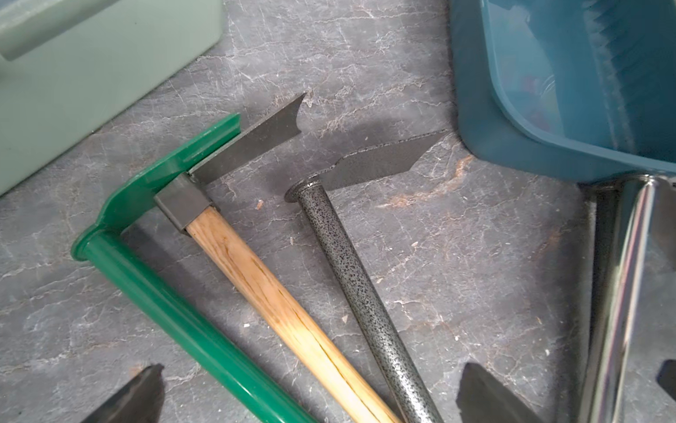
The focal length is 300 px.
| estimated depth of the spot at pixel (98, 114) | 207 mm. |
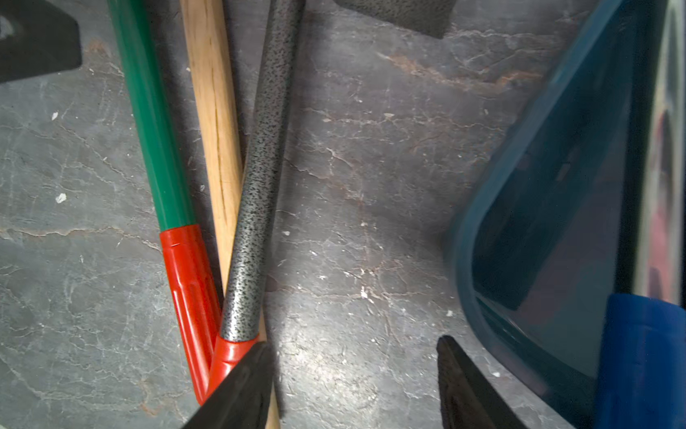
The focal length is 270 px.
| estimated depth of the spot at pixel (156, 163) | 186 mm. |
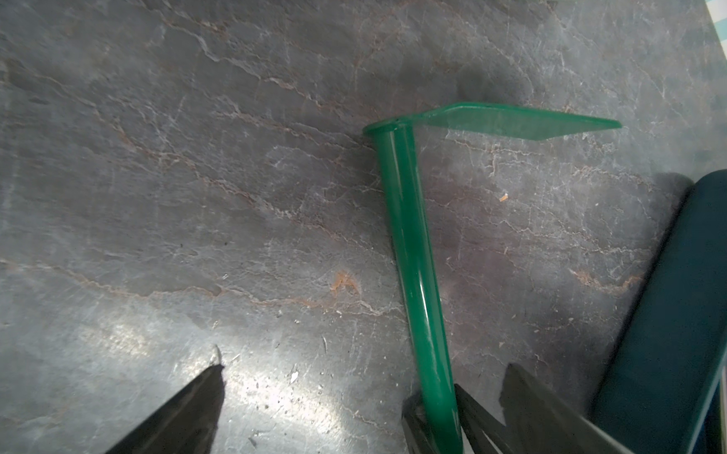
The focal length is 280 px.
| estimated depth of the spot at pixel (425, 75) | 183 mm. |
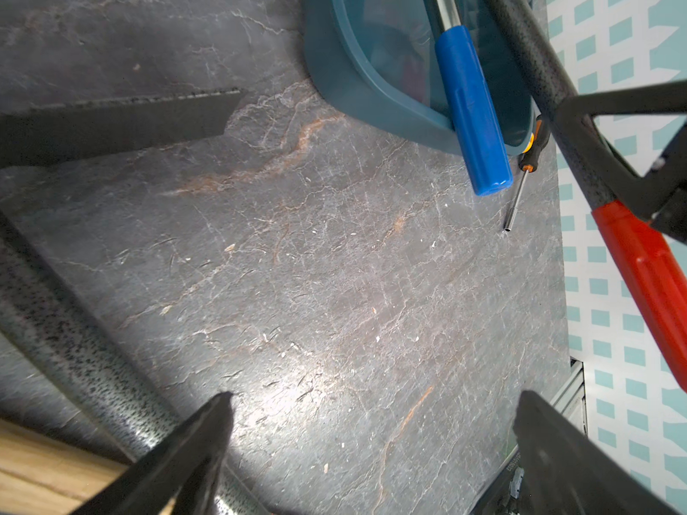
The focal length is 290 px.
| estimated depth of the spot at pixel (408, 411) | 286 mm. |
